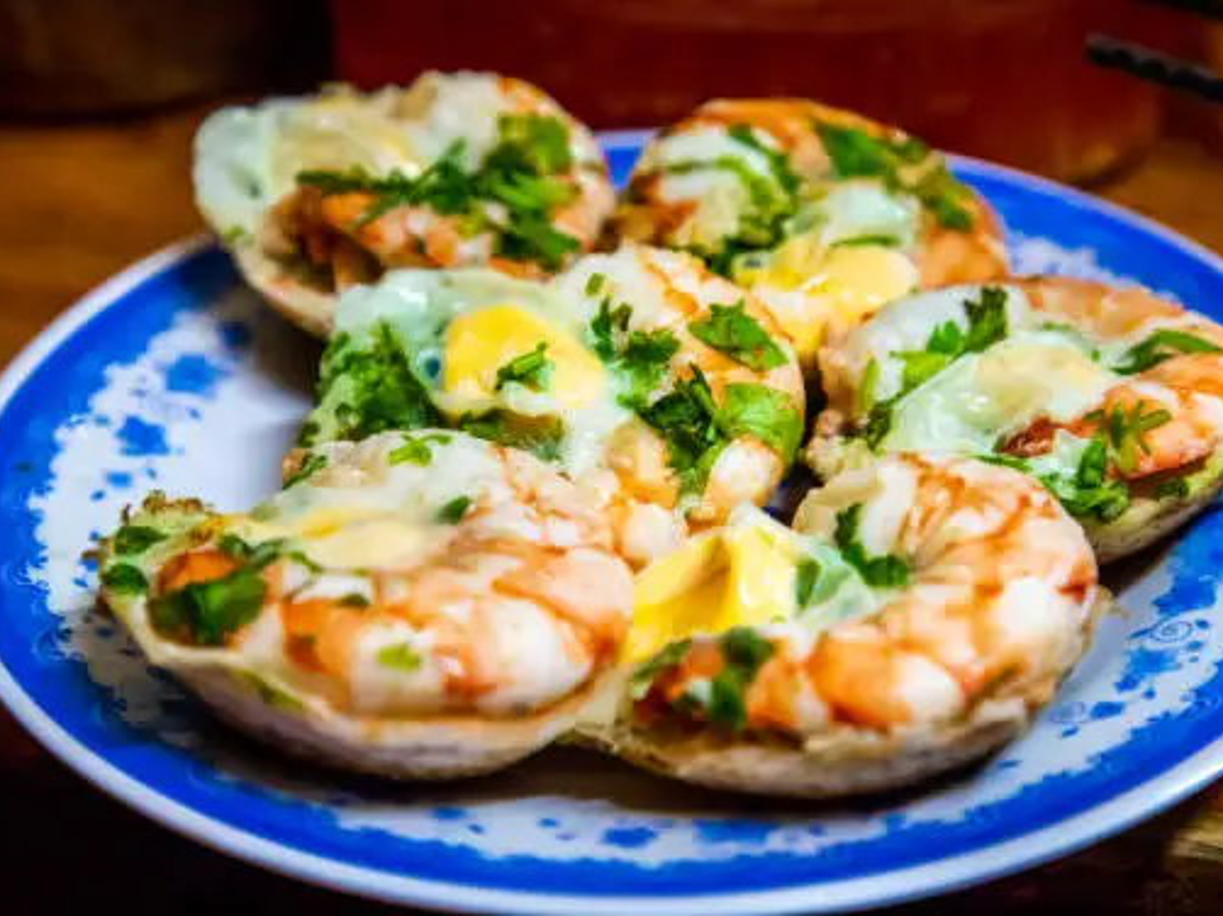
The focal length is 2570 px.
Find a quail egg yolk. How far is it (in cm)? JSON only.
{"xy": [356, 537], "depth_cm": 35.1}
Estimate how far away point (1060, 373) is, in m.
0.392
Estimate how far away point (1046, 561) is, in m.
0.346
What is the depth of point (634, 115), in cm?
52.1
